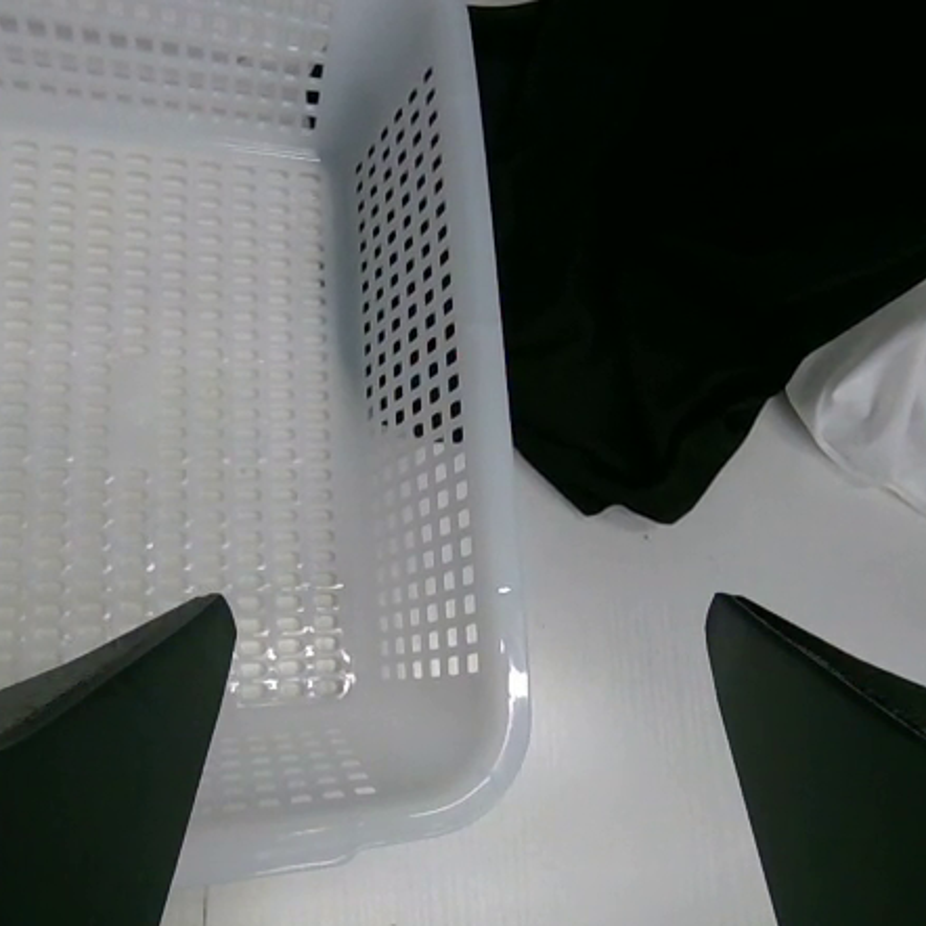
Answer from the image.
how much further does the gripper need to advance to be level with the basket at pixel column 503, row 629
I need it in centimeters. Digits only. 6.6
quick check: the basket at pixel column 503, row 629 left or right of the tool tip right
